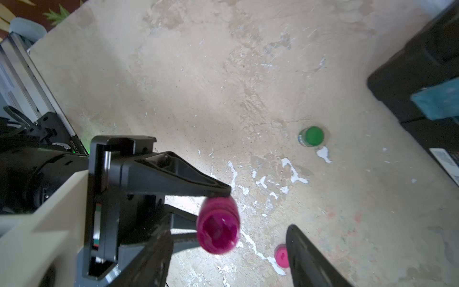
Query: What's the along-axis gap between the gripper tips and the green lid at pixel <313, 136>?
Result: About 190 mm.
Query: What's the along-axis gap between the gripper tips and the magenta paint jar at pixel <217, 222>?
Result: About 14 mm.
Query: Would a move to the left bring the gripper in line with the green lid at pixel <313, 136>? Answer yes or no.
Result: No.
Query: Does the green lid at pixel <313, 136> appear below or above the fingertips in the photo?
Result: Above.
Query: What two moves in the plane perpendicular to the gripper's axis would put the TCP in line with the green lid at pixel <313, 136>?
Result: Right by 143 mm; down by 26 mm.
